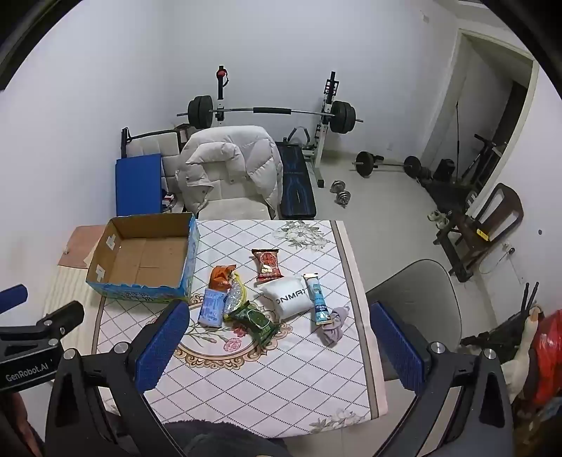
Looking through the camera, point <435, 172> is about 253.5 centimeters away.
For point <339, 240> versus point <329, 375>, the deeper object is point <339, 240>.
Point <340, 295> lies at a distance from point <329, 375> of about 24.3 centimeters.
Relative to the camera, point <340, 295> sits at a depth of 61.9 centimeters.
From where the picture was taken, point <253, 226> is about 75.7 centimeters away.
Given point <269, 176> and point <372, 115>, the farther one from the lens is point <372, 115>.
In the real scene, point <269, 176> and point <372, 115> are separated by 177.7 centimeters, point to point.
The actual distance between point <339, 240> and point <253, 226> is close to 30.8 centimeters.
